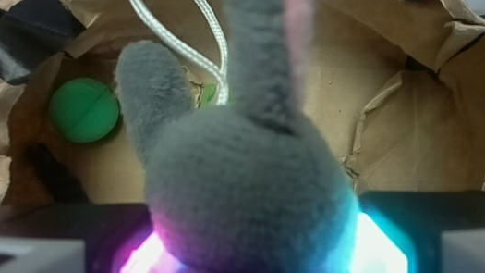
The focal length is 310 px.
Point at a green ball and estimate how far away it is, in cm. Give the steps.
Location: (82, 111)
Endpoints: (65, 83), (104, 136)
Apparent span = √((104 − 65)² + (136 − 83)²) = 66 px
True span ≈ 3.9 cm
Distance = focal length × true span ÷ apparent span = 310 × 3.9 ÷ 66 = 18.3 cm
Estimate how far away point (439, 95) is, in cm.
19.6
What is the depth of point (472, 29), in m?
0.101
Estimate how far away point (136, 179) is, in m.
0.203
